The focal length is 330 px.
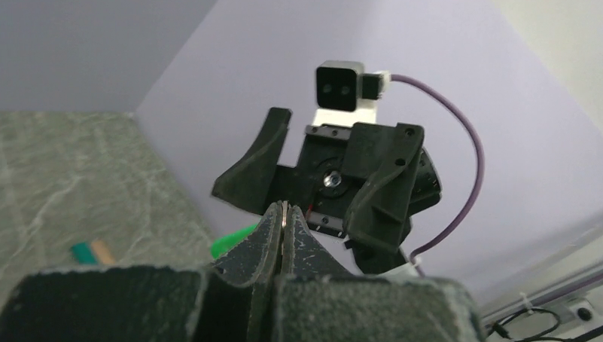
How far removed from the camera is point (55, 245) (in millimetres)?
596

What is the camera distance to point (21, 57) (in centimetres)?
62.7

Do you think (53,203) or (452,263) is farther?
(452,263)

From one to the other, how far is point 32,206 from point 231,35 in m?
0.59

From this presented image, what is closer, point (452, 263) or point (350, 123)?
point (350, 123)

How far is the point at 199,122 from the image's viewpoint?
93.0 centimetres

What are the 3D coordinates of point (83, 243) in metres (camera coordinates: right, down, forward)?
(-0.426, 0.142, 0.629)

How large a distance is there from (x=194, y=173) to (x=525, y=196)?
85.7 cm

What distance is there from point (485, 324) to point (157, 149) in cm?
96.5

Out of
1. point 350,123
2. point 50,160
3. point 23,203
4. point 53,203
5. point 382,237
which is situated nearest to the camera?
point 382,237

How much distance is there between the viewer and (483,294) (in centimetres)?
78.2

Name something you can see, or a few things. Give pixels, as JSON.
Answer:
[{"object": "thin metal keyring", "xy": [284, 216]}]

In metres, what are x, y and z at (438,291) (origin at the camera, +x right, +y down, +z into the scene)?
(0.014, 0.012, 0.033)

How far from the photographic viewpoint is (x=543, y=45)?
70.0cm

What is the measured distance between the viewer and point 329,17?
30.68 inches

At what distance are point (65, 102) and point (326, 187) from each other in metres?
0.81

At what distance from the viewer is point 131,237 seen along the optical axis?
72.3cm

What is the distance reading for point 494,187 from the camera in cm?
74.1
